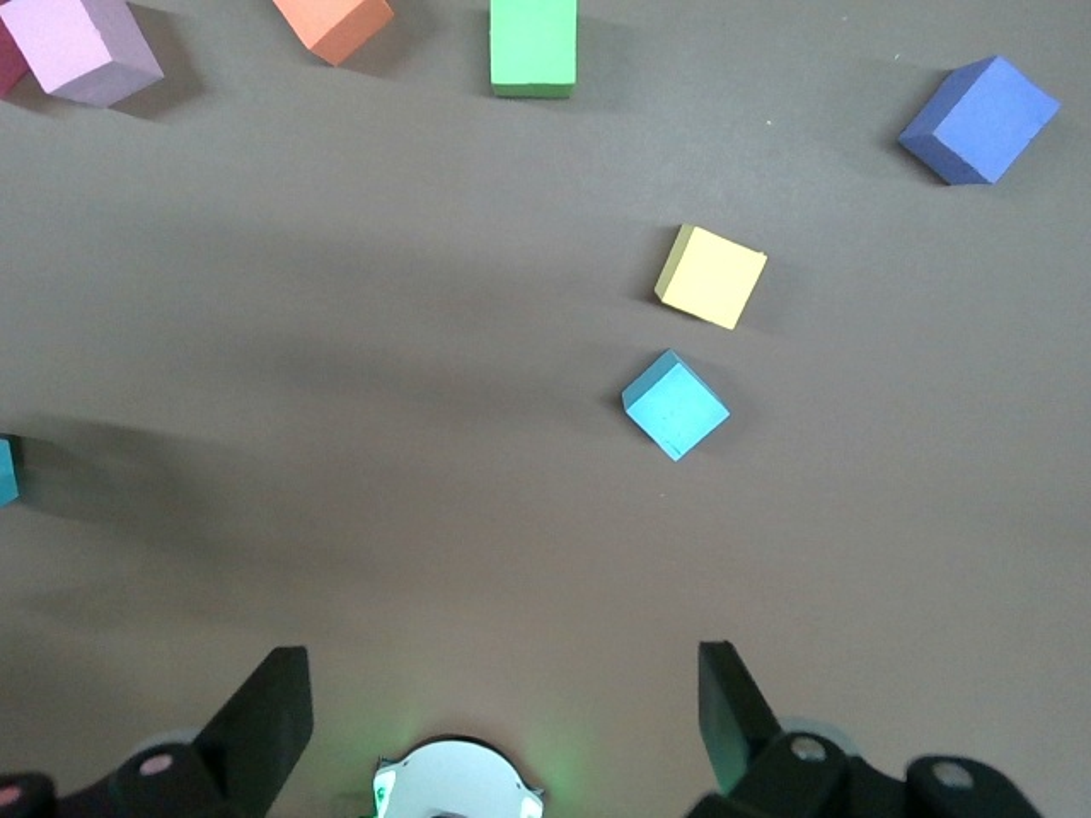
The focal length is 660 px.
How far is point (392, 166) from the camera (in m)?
0.541
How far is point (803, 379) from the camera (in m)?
0.575
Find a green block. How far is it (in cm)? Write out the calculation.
Position in the image: (532, 34)
Edges: (491, 49), (575, 49)
Size in the image = 575 - 491 = 84 px
Real size: about 5.8 cm
Depth = focal length * real size / size in the image = 660 * 5.8 / 84 = 45.6 cm
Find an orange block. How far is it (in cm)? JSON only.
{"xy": [331, 26], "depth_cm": 46.0}
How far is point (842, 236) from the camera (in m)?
0.538
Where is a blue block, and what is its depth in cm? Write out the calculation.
Position in the image: (986, 111)
Edges: (939, 89), (1019, 155)
Size in the image = sqrt((1019 - 939)^2 + (155 - 89)^2) = 104 px
Real size: about 7.6 cm
Depth = focal length * real size / size in the image = 660 * 7.6 / 104 = 48.2 cm
